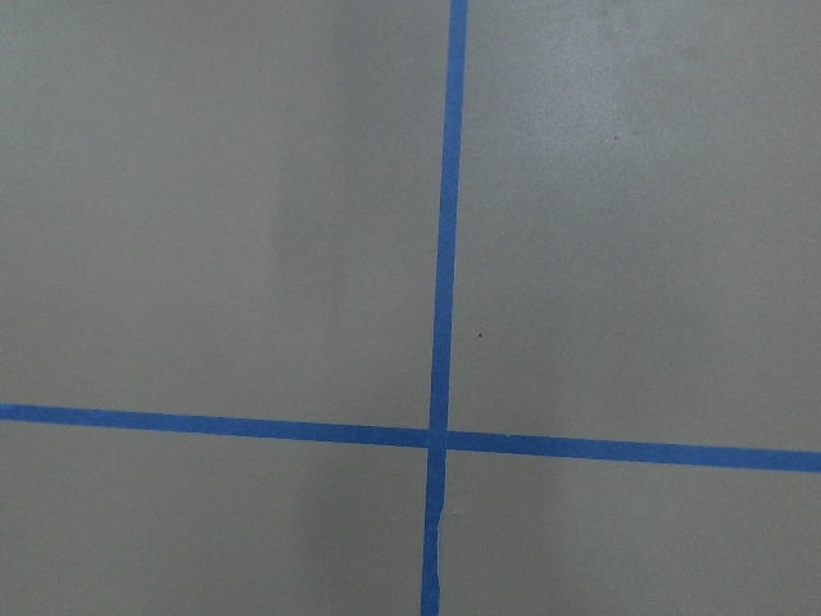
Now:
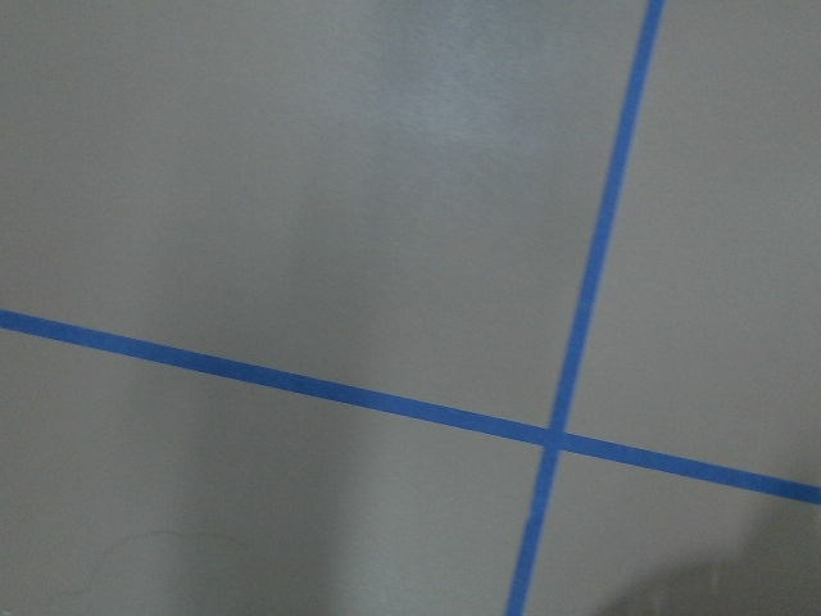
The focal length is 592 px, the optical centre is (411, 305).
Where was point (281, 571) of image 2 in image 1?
out of view
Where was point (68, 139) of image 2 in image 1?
[696, 259]
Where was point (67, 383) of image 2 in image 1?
[763, 521]
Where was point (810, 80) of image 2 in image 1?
out of view
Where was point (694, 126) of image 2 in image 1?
out of view
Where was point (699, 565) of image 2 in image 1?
out of view
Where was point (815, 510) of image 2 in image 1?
out of view
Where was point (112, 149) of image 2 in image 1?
[746, 261]
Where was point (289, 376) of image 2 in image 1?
out of view
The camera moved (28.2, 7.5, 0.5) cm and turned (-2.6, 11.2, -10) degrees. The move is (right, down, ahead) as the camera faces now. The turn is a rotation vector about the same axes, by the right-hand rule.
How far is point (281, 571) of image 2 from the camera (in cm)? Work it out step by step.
Same point in image 1: out of view, so can't triangulate
Estimated depth ≈ 32.1 cm
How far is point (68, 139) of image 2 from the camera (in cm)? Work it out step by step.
Same point in image 1: (696, 259)
Lens distortion: small
Corrected for the turn = (696, 259) rotated by (2.6, -11.2, 10) degrees = (571, 273)
Parallax in x = 571 - 68 = 503 px
Pixels from centre = 571 - 411 = 160 px
Depth = (focal length · move right - pixels from centre · move ahead) / parallax = (592 · 28.2 - 160 · 0.5) / 503 = (16694.4 - 80) / 503 = 16614.4 / 503 = 33.0 cm
